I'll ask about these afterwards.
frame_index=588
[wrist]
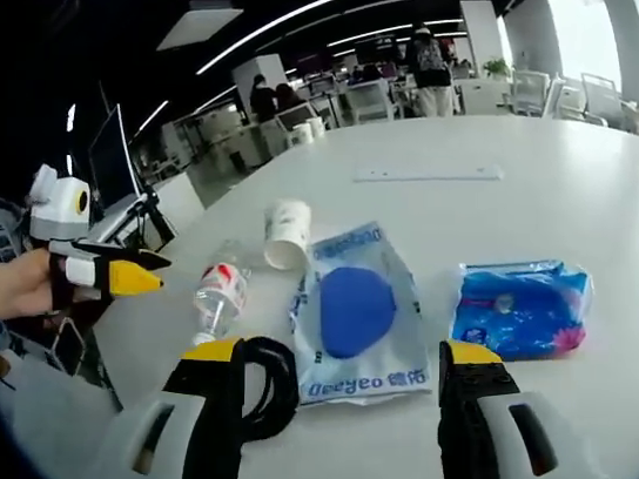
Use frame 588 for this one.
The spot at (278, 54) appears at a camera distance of one hundred eighty inches.
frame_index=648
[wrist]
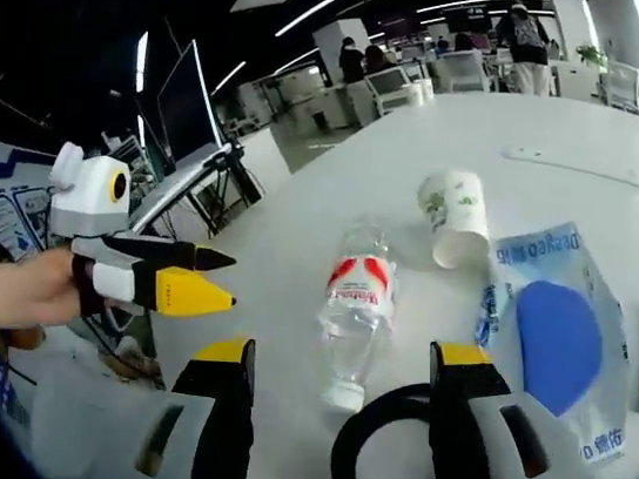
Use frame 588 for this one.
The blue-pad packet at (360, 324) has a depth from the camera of nine inches.
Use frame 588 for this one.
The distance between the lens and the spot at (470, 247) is ten inches.
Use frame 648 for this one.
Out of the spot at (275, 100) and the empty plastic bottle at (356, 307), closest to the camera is the empty plastic bottle at (356, 307).
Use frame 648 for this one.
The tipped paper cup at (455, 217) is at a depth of seven inches.
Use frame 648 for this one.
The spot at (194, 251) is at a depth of nine inches.
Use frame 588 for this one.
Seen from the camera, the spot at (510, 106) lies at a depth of seventy-seven inches.
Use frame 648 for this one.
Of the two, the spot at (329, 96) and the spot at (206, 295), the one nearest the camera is the spot at (206, 295).
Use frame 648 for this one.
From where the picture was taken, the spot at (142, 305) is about five inches away.
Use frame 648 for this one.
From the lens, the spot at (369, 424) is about five inches away.
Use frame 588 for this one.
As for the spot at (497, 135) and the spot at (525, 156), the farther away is the spot at (497, 135).
